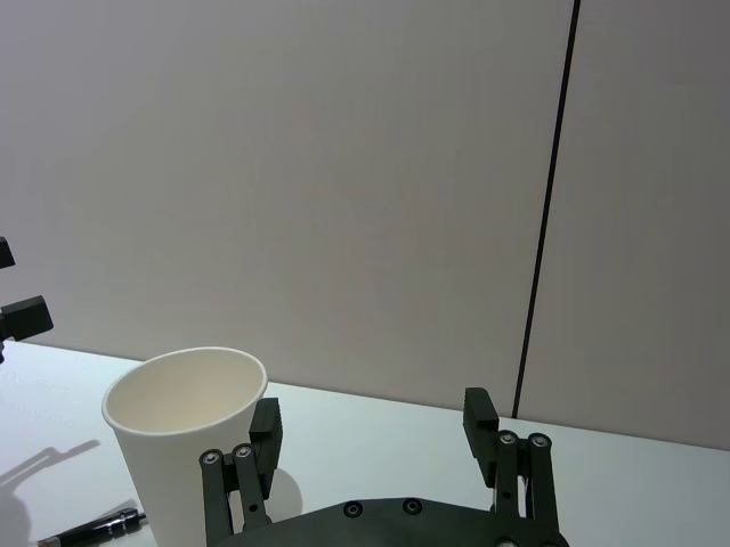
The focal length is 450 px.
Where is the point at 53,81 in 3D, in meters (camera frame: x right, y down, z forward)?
(-0.289, -0.179, 0.414)

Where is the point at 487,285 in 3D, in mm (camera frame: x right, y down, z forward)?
(104, 10, 377)

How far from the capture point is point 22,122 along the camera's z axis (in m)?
0.440

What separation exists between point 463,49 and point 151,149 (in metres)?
0.289

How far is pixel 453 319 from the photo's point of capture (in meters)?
0.396

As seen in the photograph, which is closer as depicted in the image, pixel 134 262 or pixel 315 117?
pixel 315 117

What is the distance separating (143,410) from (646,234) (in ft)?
1.208

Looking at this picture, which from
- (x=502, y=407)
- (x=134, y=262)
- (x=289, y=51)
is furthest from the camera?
(x=134, y=262)

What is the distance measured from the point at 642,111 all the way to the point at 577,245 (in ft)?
0.334

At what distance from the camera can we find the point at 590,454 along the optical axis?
1.192 feet

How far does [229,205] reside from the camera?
1.362 feet

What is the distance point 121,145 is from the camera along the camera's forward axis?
421 millimetres

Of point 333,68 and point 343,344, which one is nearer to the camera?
point 333,68

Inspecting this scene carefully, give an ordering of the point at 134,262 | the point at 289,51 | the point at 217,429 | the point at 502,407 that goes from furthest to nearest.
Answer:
the point at 134,262 → the point at 502,407 → the point at 289,51 → the point at 217,429

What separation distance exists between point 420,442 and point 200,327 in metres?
0.257

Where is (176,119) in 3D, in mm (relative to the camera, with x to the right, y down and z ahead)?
(-166, -138, 397)

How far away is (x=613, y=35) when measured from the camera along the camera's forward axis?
0.293m

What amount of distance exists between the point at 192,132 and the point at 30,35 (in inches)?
6.84

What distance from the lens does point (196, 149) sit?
1.321 ft

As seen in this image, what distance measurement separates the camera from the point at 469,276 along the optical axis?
0.378 metres

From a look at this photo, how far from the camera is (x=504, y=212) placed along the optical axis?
1.154 ft

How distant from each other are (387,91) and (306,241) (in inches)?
5.73

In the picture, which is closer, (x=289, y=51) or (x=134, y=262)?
(x=289, y=51)
